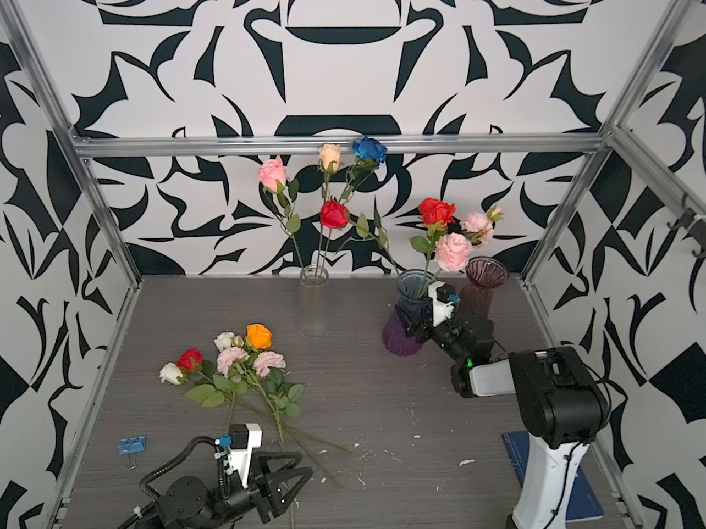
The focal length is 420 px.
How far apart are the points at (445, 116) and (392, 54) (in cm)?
18.3
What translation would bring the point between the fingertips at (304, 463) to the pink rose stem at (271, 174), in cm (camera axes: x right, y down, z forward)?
-6.5, -51.7, 9.5
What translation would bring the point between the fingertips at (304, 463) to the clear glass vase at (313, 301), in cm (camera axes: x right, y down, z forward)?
1.4, -28.7, 34.0
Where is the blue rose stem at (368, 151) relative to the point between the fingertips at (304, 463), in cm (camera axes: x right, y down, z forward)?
12.9, -59.0, 16.7
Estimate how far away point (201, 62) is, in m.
0.837
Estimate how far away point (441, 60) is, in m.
0.842
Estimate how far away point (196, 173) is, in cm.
103.4
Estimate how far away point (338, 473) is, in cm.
87.6
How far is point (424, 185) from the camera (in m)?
1.069
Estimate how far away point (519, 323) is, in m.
1.148
